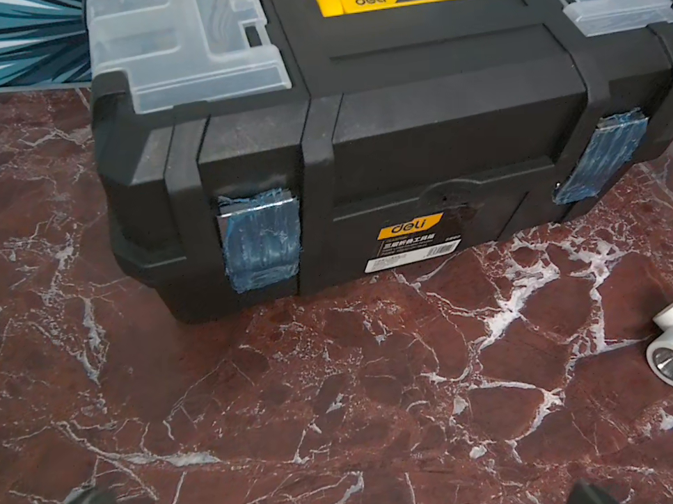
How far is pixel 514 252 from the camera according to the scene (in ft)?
1.402

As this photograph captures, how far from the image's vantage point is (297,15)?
10.90 inches

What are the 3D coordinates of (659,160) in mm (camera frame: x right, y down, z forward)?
(350, -93, 502)

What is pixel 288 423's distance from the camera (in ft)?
1.109

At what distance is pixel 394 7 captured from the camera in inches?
11.47

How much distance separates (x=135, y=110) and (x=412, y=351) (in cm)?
25.4

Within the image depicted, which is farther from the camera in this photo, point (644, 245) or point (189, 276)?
point (644, 245)

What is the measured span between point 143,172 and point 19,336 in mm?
215

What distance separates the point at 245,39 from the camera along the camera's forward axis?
261 mm

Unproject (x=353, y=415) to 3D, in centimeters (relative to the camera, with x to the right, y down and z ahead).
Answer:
(1.3, 11.1, 34.4)

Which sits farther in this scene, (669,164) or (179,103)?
(669,164)

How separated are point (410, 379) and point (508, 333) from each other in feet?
0.307

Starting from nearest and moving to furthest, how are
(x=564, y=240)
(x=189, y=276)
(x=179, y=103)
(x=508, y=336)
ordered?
(x=179, y=103), (x=189, y=276), (x=508, y=336), (x=564, y=240)

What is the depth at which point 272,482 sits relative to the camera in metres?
0.318

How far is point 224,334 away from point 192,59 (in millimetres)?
196

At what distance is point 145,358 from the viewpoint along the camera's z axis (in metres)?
0.353

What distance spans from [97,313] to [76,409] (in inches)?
2.72

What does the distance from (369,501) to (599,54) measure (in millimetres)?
310

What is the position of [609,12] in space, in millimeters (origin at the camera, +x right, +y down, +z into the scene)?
(182, -149, 306)

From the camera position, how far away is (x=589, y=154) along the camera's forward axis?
328 millimetres

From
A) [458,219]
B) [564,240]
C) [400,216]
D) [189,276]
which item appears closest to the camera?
[189,276]

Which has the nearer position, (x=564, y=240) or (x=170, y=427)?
(x=170, y=427)

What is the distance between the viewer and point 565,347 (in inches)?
15.11
